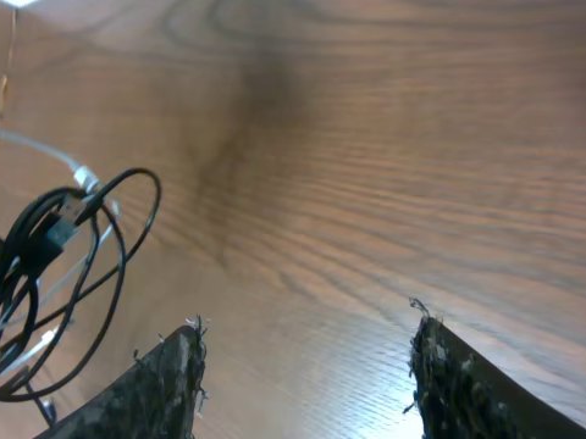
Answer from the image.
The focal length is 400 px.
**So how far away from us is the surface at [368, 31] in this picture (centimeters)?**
The depth is 30 centimeters.

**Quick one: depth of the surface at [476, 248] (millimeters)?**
It's roughly 240 millimeters from the lens.

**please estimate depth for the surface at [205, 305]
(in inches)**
The camera is 15 inches from the surface at [205, 305].

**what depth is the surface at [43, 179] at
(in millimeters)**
The camera is 635 millimeters from the surface at [43, 179].

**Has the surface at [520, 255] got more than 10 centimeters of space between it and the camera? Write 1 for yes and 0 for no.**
1

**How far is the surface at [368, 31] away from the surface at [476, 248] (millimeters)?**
Somewhere around 179 millimeters.

